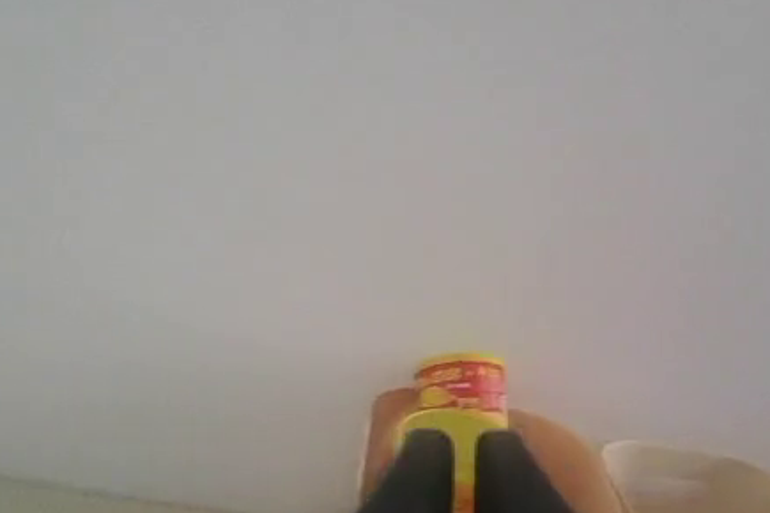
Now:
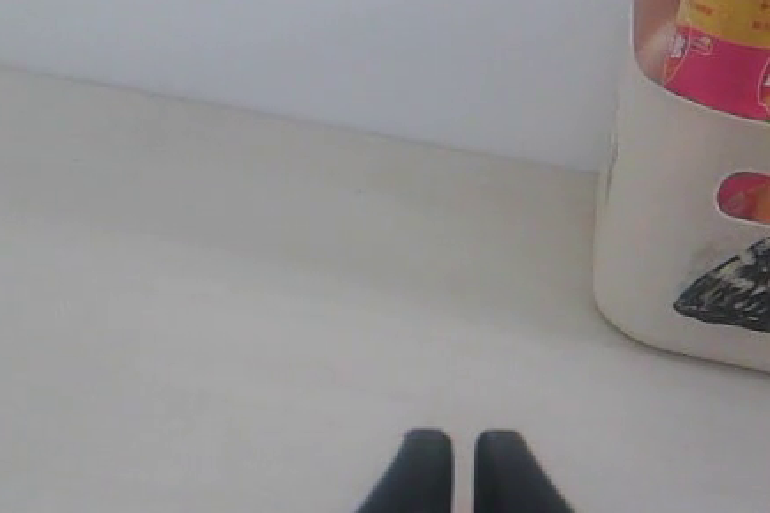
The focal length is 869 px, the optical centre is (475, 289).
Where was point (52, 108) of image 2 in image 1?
out of view
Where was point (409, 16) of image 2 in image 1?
[161, 396]
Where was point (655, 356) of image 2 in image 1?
out of view
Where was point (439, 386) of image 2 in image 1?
out of view
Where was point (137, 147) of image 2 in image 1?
out of view
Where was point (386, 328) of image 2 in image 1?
out of view
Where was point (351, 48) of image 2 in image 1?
[101, 422]
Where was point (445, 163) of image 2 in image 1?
out of view
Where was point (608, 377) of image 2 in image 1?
out of view
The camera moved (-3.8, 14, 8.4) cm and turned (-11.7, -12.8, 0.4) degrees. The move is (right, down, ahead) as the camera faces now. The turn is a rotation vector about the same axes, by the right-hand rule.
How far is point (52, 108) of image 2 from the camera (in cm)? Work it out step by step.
Match in image 1: out of view, so can't triangulate
Depth ≈ 63.9 cm
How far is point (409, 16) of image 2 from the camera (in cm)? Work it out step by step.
Match in image 1: (161, 396)
Lens distortion: small
Corrected for the turn = (161, 396) rotated by (11.7, 12.8, -0.4) degrees = (369, 218)
Disparity in y = 218 − 16 = 202 px
Pixels from centre = 218 − 289 = -71 px
Depth = (focal length × move down − pixels from centre × move ahead) / disparity = (869 × 14 − (-71) × 8.4) / 202 = (12166 − (-596.4)) / 202 = 12762.4 / 202 = 63.2 cm
